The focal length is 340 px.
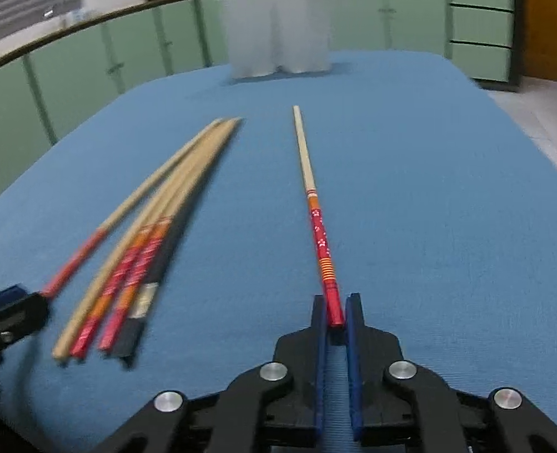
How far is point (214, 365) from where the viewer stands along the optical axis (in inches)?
4.79

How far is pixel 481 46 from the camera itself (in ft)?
5.056

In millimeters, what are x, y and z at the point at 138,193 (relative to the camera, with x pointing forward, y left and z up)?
(234, 103, 23)

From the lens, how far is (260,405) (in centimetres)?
6.8

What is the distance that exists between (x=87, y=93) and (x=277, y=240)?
1.741 m

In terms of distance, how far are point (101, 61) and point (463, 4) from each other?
2009 mm

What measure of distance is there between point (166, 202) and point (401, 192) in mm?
144

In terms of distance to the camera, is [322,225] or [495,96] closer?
[322,225]

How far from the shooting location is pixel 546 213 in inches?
5.73

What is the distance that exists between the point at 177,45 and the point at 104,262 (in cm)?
224.7

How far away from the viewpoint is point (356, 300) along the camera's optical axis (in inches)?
4.48

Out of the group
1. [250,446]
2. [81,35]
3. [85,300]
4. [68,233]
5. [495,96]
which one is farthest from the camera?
[495,96]

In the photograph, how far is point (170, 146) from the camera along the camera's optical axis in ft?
0.988

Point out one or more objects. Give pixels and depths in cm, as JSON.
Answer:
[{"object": "separate chopstick", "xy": [316, 210], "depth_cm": 17.9}]

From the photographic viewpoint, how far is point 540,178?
0.558 ft

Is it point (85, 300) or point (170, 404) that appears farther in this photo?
point (85, 300)

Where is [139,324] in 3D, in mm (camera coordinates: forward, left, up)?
(138, 62, -43)

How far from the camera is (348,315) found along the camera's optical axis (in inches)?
4.31
